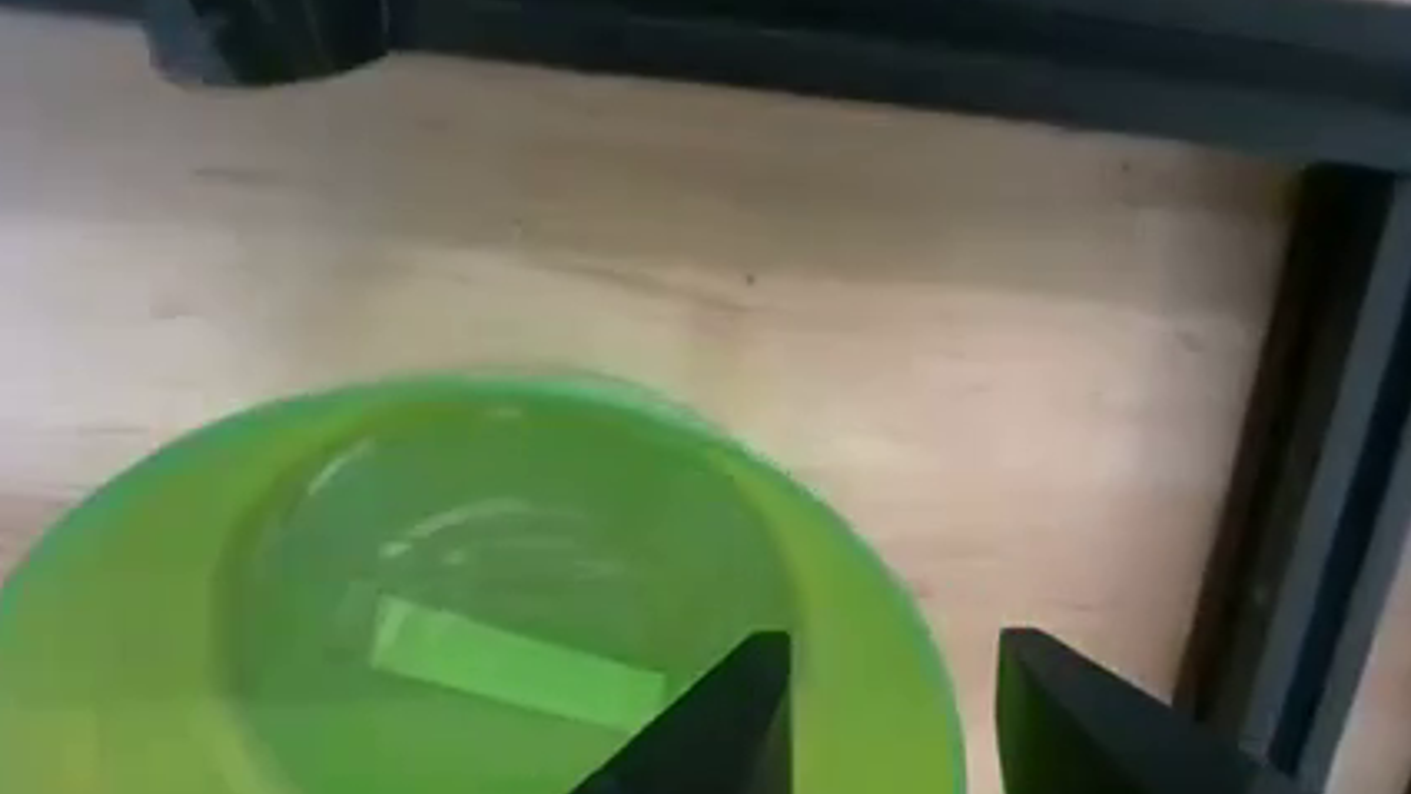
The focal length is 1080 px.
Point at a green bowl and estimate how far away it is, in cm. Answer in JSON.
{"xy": [370, 609], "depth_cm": 16.5}
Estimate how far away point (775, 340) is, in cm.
16.3
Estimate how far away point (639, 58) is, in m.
0.127
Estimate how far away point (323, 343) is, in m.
0.153
